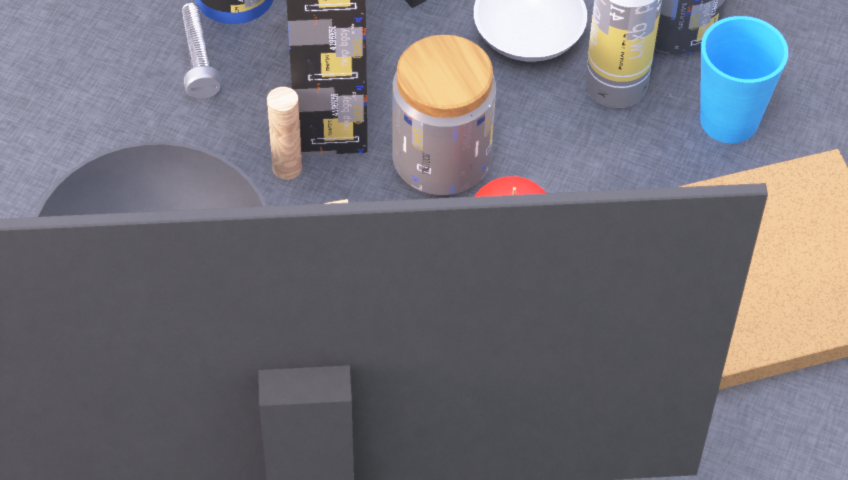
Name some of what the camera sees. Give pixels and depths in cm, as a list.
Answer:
- cup (739,59): 169.3 cm
- bowl (530,26): 176.8 cm

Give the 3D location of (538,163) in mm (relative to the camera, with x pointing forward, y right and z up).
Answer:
(1689, 94, 62)

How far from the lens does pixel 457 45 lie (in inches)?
63.39

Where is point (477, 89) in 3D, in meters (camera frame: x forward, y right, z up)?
(1.585, 0.041, 0.115)

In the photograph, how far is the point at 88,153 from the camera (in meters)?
1.688

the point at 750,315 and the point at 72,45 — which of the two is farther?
the point at 72,45

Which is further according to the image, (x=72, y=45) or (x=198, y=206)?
(x=72, y=45)

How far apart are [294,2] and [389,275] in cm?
41.9

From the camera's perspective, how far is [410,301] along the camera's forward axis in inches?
47.14

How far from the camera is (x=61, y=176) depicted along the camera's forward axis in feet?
5.494

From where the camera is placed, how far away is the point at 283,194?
5.470 ft

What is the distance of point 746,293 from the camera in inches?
62.75

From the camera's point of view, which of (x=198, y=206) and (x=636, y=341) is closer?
(x=636, y=341)

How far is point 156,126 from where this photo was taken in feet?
5.595

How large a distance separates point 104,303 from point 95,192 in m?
0.457

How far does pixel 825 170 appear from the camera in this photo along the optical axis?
1.663 metres

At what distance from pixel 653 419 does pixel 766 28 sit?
453 millimetres

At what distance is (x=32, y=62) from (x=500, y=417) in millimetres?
629
